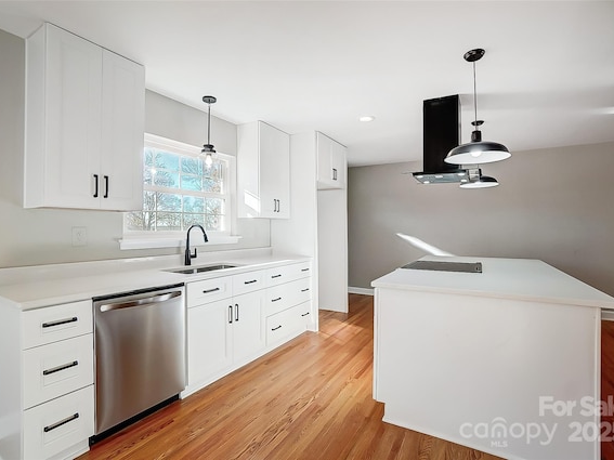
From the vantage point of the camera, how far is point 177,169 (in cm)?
301

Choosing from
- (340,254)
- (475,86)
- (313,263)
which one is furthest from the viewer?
(340,254)

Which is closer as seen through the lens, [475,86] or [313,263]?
[475,86]

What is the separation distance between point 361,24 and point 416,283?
1547 mm

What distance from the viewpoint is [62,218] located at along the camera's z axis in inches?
83.6

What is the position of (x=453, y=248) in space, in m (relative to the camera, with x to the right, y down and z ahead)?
(2.36, 0.30, 5.15)

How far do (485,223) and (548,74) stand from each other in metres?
2.94

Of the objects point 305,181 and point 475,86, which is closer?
point 475,86

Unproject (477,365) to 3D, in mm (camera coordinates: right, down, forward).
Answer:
(960, 765, 1806)

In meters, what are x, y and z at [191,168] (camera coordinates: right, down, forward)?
(-1.15, -0.61, 3.16)

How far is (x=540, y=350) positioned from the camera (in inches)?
65.5

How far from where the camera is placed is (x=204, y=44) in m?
1.99

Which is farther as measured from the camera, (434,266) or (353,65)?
(434,266)

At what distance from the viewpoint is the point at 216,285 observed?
2.50 metres

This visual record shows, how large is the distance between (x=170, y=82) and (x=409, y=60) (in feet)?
5.93

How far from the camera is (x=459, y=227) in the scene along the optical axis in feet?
16.8

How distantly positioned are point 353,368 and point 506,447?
4.17 ft

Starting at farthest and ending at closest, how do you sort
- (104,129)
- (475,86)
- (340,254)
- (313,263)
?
(340,254) > (313,263) > (475,86) > (104,129)

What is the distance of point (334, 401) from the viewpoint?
7.50 ft

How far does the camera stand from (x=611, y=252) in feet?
14.1

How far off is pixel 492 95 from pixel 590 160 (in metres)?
2.81

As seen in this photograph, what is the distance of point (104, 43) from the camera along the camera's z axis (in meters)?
2.00

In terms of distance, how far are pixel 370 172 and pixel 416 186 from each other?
85 cm
